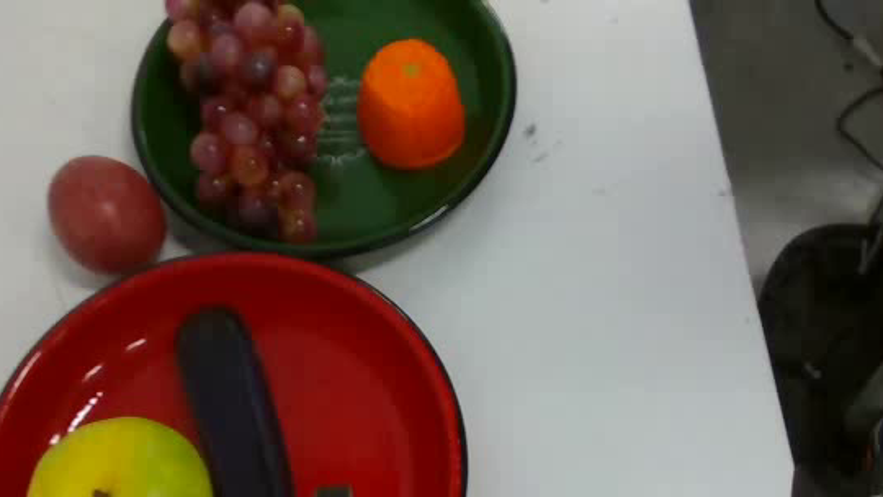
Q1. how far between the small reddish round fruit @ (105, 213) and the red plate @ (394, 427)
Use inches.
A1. 7.3 in

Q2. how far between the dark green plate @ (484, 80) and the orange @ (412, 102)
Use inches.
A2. 2.1 in

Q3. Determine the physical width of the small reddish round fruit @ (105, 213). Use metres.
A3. 0.054 m

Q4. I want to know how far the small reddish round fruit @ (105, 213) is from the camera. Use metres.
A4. 0.509 m

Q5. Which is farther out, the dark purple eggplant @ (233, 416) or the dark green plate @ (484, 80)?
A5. The dark green plate

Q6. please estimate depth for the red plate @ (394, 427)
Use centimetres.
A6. 49.0 cm

